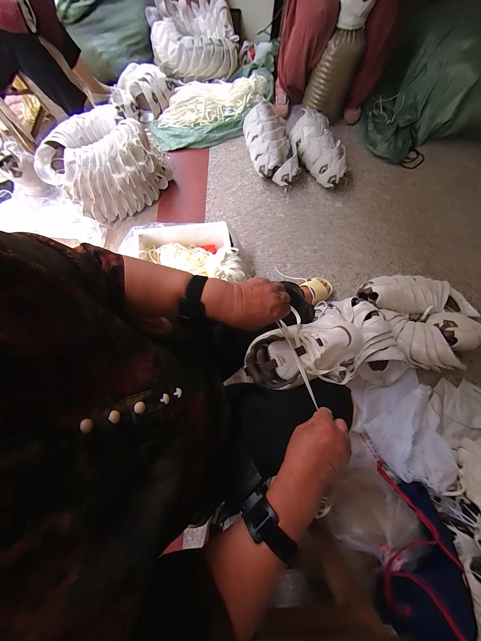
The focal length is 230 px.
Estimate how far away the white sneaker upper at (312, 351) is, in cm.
43.1
